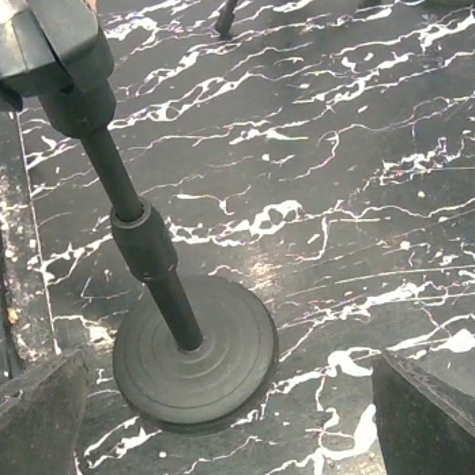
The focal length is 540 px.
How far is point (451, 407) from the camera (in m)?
0.101
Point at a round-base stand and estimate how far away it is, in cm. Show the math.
Position in the image: (196, 391)
Edges: (138, 412), (254, 295)
Apparent size = sqrt((254 - 138)^2 + (412 - 295)^2) = 165 px
Actual size ≈ 10.7 cm
Depth = focal length * actual size / apparent size = 540 * 10.7 / 165 = 35.0 cm
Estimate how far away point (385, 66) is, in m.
0.476
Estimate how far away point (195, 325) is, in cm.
32.3
